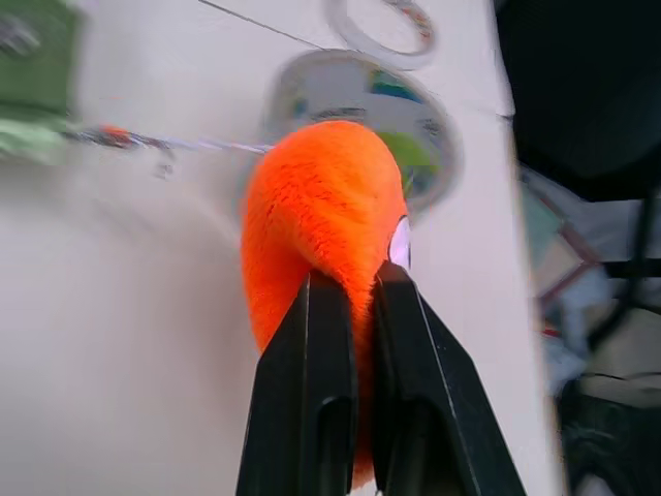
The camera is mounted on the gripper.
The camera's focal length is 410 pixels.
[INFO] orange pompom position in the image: (319,222)
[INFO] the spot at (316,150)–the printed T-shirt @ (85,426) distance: printed T-shirt not visible
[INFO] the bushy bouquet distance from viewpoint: not in view
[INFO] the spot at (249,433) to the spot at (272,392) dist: 6 mm
